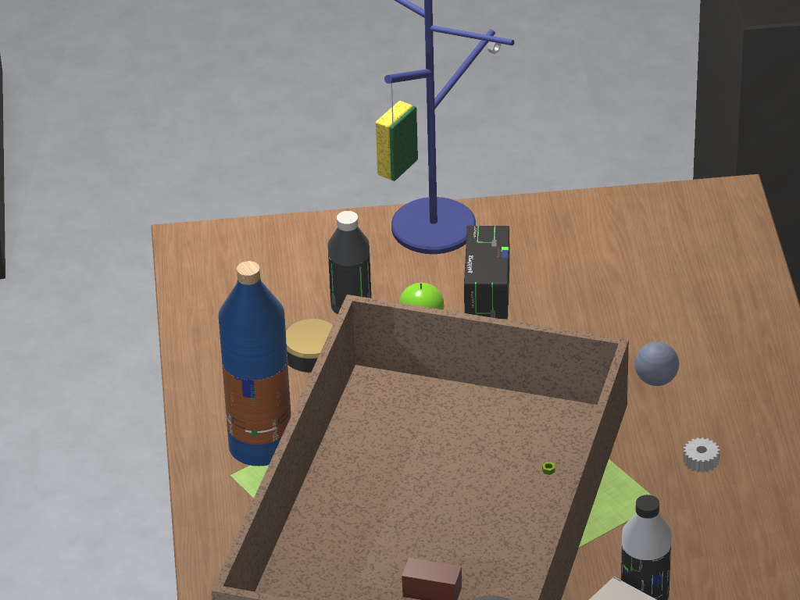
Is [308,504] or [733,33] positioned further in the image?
[733,33]

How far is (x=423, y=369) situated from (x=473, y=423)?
0.123 meters

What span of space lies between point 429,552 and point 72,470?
1546 mm

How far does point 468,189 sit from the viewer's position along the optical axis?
6.273 metres

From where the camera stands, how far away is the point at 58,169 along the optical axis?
635.5 centimetres

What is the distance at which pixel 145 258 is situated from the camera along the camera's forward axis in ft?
20.121

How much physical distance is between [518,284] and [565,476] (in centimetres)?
41.7

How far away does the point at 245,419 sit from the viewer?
14.280 feet

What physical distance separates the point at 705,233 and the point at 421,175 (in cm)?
160.1

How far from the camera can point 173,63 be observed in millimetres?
6622

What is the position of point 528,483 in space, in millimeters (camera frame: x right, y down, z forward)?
(173, 247, 4361)

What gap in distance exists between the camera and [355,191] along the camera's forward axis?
20.599 ft

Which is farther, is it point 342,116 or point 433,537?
point 342,116

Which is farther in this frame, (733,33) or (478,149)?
(478,149)

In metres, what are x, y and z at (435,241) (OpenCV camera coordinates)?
(0.052, -0.087, 4.751)

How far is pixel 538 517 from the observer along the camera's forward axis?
4309mm

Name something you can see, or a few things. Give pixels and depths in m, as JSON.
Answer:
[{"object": "bottle", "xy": [254, 368], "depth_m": 4.291}, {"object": "block", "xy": [431, 580], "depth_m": 4.168}]

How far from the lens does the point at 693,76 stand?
6.542m
